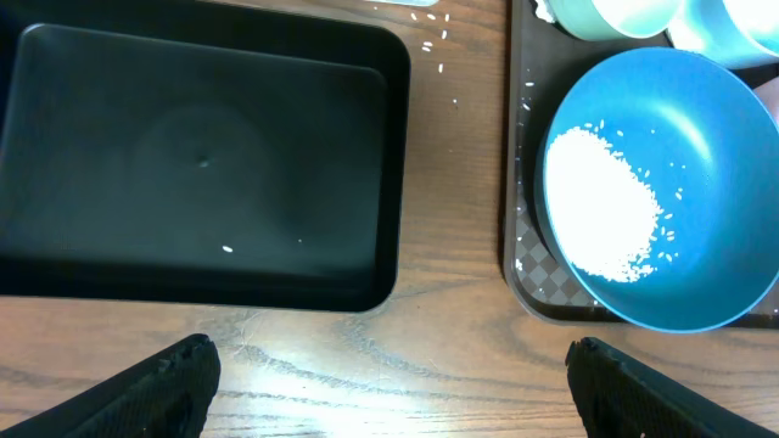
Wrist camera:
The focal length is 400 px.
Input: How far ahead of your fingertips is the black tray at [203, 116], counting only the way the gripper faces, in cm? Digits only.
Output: 20.2
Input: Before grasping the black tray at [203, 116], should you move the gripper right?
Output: Nope
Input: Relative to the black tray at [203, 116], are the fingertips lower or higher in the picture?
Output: Lower
